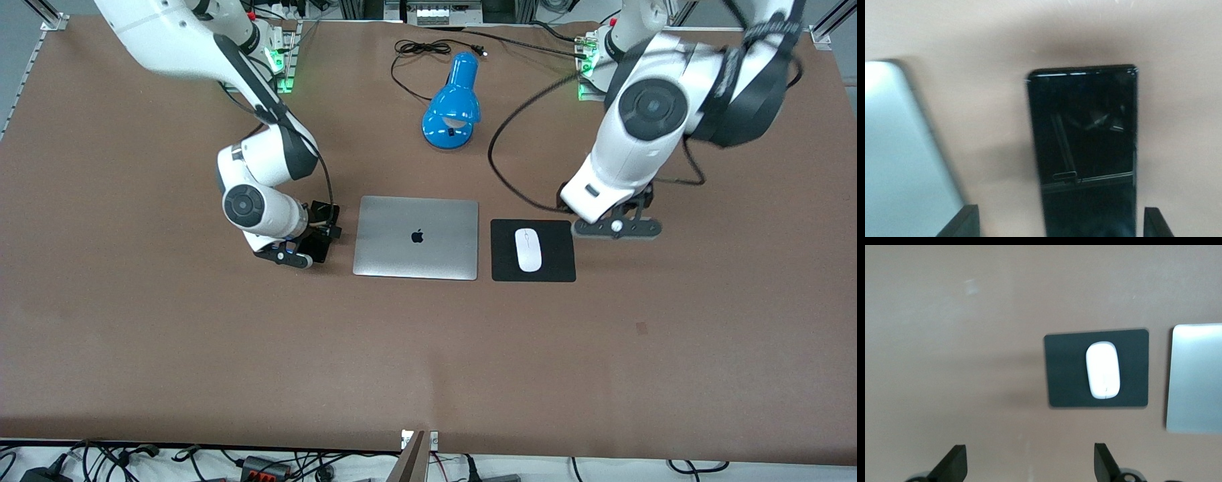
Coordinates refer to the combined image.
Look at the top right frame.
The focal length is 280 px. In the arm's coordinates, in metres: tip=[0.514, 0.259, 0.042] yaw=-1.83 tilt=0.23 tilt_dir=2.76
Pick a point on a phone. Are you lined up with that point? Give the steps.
Phone: pixel (1082, 157)
Spot straight below the gripper: (1068, 183)
Offset right in the image ≈ 0.010 m
Offset up in the image ≈ 0.021 m
Image right, in the arm's axes = (cos(yaw), sin(yaw)) = (cos(-1.83), sin(-1.83)) = (-0.256, -0.967)
Image up, in the arm's axes = (-sin(yaw), cos(yaw)) = (0.967, -0.256)
Move = offset right · image right + offset up · image up = 0.010 · (-0.256, -0.967) + 0.021 · (0.967, -0.256) = (0.018, -0.015) m
New position = tip + move = (0.514, 0.259) + (0.018, -0.015) = (0.532, 0.244) m
Distance to move = √(0.018² + (-0.015)²) = 0.023 m
Lined up (within 0.02 m)? 0.023 ≥ 0.02, so no
